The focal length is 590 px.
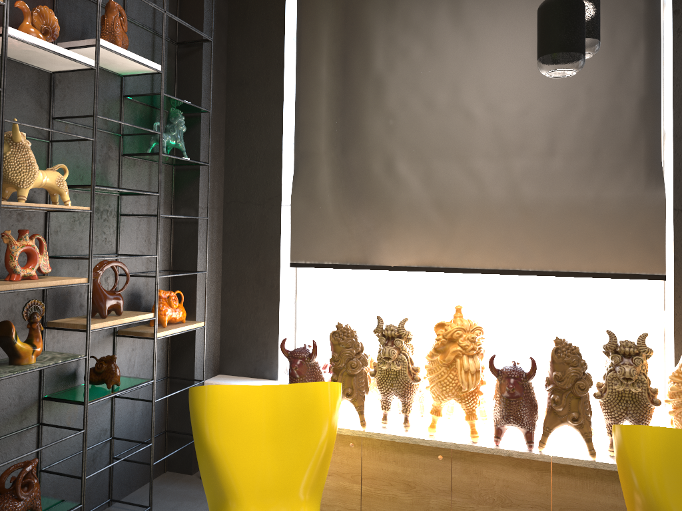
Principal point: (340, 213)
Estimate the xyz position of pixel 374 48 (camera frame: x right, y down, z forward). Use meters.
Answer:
(0.21, -1.03, 3.68)

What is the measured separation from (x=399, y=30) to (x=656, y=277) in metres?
2.04

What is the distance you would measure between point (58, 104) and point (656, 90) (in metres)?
3.12

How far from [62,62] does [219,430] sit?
5.82 ft

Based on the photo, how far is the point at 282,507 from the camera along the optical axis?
232 cm

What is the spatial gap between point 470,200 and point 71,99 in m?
2.24

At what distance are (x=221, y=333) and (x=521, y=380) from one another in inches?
82.0

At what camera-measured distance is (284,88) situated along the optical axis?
3.91 meters

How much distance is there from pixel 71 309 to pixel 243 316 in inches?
47.5

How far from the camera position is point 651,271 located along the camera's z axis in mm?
3149

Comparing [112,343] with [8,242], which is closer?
[8,242]

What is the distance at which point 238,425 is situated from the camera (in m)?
2.40

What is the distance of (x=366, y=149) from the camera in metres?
3.67

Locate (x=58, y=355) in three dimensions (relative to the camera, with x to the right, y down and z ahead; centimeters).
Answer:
(-129, 65, 269)

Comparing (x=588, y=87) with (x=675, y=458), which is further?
(x=588, y=87)

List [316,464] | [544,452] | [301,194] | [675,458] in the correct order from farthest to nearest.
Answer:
[301,194] → [544,452] → [316,464] → [675,458]

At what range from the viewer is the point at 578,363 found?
265cm

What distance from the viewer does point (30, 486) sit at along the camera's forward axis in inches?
98.0

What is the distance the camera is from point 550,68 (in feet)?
92.8

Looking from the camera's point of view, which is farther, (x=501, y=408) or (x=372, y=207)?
(x=372, y=207)

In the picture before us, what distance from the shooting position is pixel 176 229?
379 cm

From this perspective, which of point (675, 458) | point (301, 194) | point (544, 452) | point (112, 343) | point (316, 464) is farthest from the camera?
point (301, 194)

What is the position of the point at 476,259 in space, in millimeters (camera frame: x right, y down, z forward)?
(794, 276, 3452)
